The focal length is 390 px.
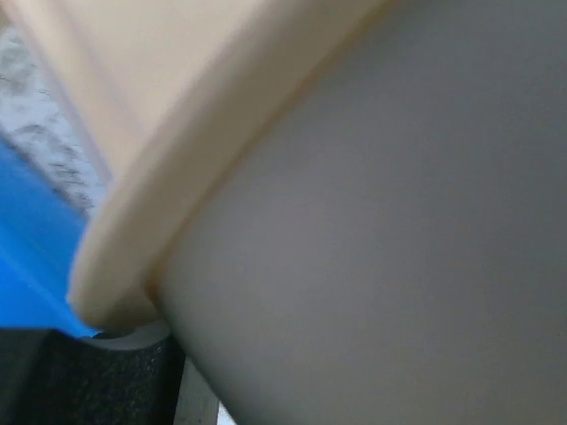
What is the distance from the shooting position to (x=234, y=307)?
0.063m

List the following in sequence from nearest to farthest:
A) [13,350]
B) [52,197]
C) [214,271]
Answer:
[13,350] → [214,271] → [52,197]

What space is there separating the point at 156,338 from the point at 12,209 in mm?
200

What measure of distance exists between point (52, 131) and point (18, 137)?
0.029 meters

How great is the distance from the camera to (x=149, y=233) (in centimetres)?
6.5

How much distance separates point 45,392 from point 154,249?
32 millimetres

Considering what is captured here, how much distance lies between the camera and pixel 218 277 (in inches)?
2.52

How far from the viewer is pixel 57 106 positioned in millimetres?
310

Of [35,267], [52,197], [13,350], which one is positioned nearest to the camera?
[13,350]

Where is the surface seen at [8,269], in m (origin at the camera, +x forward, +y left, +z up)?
(0.328, 0.233, -0.048)

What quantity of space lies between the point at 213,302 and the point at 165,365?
13 mm

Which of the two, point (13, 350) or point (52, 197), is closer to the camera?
point (13, 350)

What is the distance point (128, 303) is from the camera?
72 mm

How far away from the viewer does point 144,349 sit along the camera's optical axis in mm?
60

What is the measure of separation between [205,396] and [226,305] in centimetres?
4.5

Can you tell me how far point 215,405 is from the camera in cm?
11.1

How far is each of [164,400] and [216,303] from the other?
18 millimetres

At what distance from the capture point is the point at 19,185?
0.260 meters

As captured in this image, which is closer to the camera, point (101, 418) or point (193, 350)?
point (101, 418)

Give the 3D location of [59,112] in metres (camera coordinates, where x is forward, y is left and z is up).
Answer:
(0.310, 0.180, 0.080)

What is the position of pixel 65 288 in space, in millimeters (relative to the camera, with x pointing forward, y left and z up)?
(198, 111, -39)

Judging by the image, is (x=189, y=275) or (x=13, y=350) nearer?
(x=13, y=350)

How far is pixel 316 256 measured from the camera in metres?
0.057
